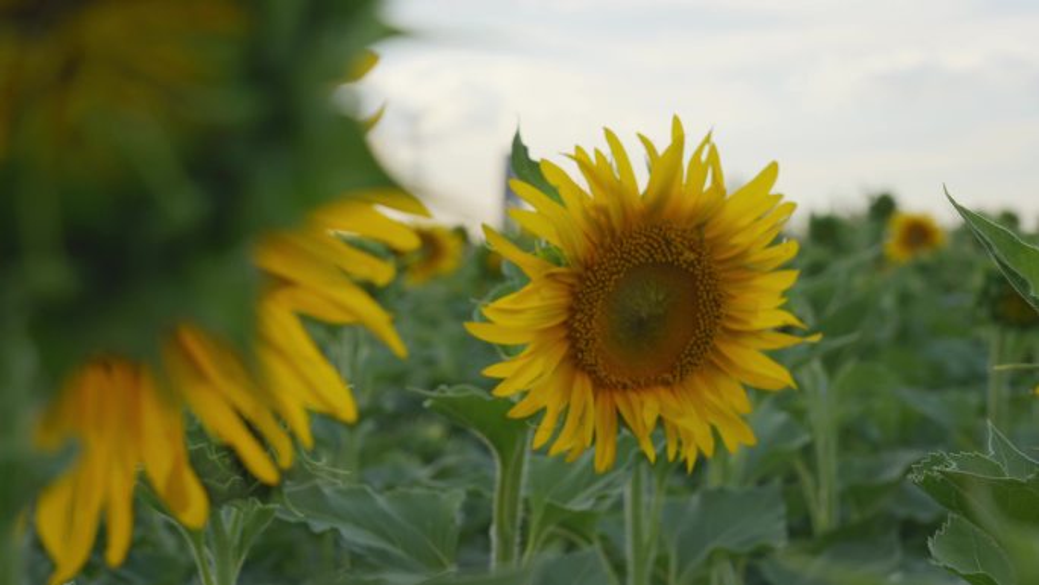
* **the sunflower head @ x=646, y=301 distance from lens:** 1.30 m
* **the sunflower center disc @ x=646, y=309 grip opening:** 0.09 m
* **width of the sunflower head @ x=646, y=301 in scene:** 0.21 m
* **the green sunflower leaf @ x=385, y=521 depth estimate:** 1.30 m
